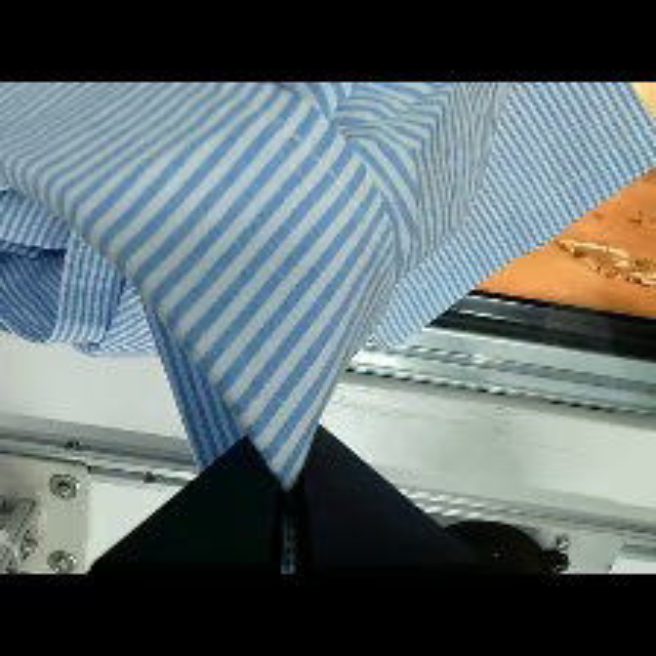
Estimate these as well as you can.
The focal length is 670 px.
The range from the camera to the surface at [411, 423] is 0.44 meters.
Straight-line distance, the surface at [414, 376] to the surface at [411, 423]: 0.03 meters.
The distance separating the surface at [429, 505] and the surface at [33, 288] is roughly 0.29 meters.
From the viewpoint of this photo, the surface at [429, 505] is 0.47 meters away.
The depth at the surface at [607, 235] is 0.38 meters.
The camera is separated from the surface at [33, 288] by 0.39 meters.
Along the camera's viewing axis, the surface at [414, 376] is 0.43 meters out.
Seen from the camera, the surface at [484, 347] lies at a depth of 0.42 meters.
